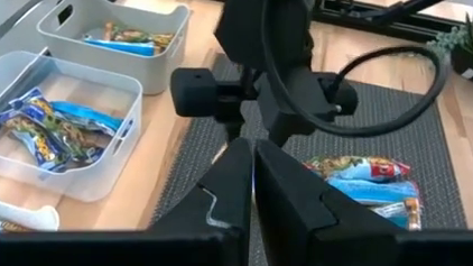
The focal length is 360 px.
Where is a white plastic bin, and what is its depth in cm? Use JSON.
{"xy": [90, 9], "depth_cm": 60.7}
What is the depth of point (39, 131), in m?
0.443
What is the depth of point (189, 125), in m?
0.502
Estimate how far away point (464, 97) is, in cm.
57.6
